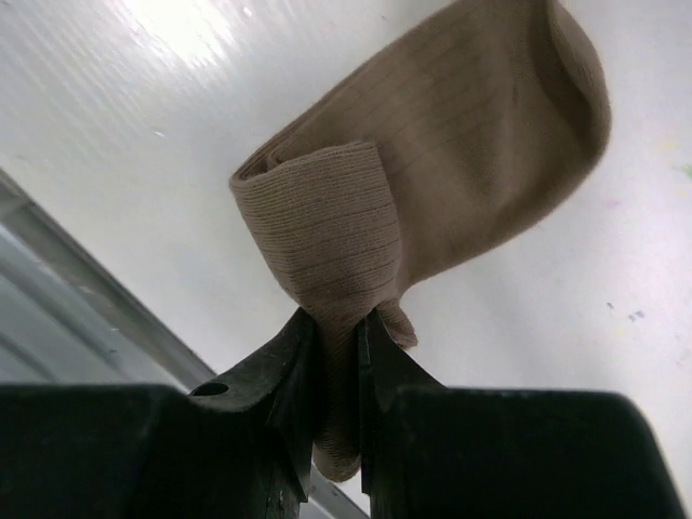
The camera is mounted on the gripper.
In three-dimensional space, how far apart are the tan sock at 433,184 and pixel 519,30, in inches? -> My estimate is 2.1 in.
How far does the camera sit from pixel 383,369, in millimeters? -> It's 85 mm away.
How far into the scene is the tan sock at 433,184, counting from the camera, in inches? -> Close to 5.6 in.
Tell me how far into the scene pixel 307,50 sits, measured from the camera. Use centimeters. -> It's roughly 13.5 cm from the lens.
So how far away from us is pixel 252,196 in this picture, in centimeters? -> Around 11.5 cm.
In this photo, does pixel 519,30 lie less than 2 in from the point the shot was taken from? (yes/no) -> No
